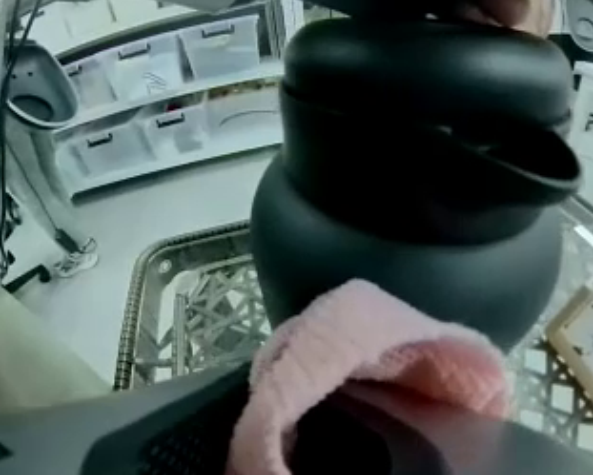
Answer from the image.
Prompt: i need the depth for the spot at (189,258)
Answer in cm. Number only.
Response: 33

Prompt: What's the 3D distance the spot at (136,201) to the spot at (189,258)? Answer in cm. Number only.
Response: 153

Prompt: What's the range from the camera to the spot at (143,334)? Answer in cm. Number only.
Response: 25

